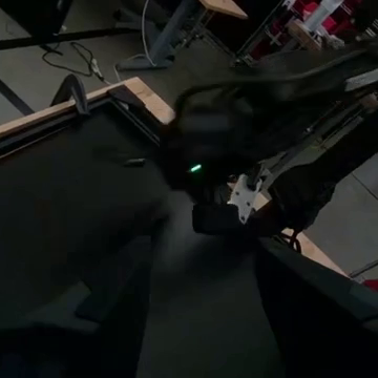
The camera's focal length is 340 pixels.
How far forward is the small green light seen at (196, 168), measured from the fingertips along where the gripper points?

10in

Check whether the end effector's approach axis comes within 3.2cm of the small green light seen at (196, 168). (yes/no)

No

